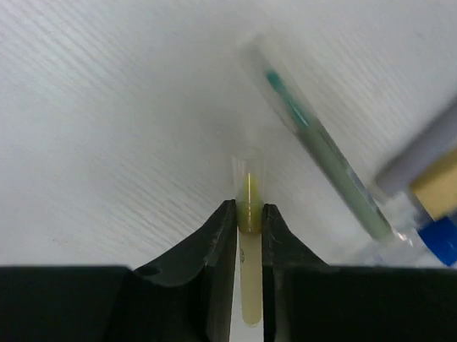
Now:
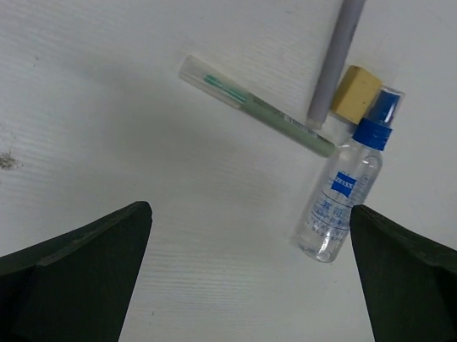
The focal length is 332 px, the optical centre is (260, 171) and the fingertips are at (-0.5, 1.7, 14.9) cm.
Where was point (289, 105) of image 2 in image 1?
[359, 157]
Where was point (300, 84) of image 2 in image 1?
[387, 136]
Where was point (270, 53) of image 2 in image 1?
[368, 80]
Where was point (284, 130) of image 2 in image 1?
[337, 184]
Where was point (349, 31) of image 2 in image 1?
out of view
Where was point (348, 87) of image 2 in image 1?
[447, 169]
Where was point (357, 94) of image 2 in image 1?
[454, 183]
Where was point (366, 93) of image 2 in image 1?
out of view
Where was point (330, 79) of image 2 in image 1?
[428, 148]
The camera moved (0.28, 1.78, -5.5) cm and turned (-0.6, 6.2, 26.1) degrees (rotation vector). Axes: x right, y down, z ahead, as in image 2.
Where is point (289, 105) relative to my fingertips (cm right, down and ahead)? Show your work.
Match in image 1: (359, 157)
Lens distortion: small
With the camera's turn undone = (359, 157) rotated by (0.6, -6.2, -26.1) degrees = (306, 121)
Shift in x = 306 − 289 = 17 px
Pixels from centre = 306 − 260 = 46 px
Depth = (focal length × move right − pixels from centre × move ahead) ÷ shift = (332 × 0.28 − 46 × (-5.5)) ÷ 17 = (92.96 − (-253)) ÷ 17 = 345.96 ÷ 17 = 20.4 cm
Right of the camera = (x − centre x) × depth ÷ focal length = (289 − 260) × 20.4 ÷ 332 = 1.8 cm
Down from the camera = (y − centre y) × depth ÷ focal length = (105 − 171) × 20.4 ÷ 332 = -4.1 cm
Offset = (right, down, depth) − fingertips = (1.8, -4.1, 20.4) − (-0.5, 1.7, 14.9) = (2.3, -5.8, 5.5) cm
If I closed now, would that point be between the fingertips? no
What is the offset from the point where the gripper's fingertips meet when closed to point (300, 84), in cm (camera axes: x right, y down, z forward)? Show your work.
Match in image 1: (387, 136)
Lens distortion: small
With the camera's turn undone = (387, 136) rotated by (0.6, -6.2, -26.1) degrees = (321, 91)
Shift in x = 321 − 300 = 21 px
Pixels from centre = 321 − 260 = 61 px
Depth = (focal length × move right − pixels from centre × move ahead) ÷ shift = (332 × 0.28 − 61 × (-5.5)) ÷ 21 = (92.96 − (-335.5)) ÷ 21 = 428.46 ÷ 21 = 20.4 cm
Right of the camera = (x − centre x) × depth ÷ focal length = (300 − 260) × 20.4 ÷ 332 = 2.5 cm
Down from the camera = (y − centre y) × depth ÷ focal length = (84 − 171) × 20.4 ÷ 332 = -5.3 cm
Offset = (right, down, depth) − fingertips = (2.5, -5.3, 20.4) − (-0.5, 1.7, 14.9) = (3.0, -7.0, 5.5) cm
If I closed now, would that point be between the fingertips? no
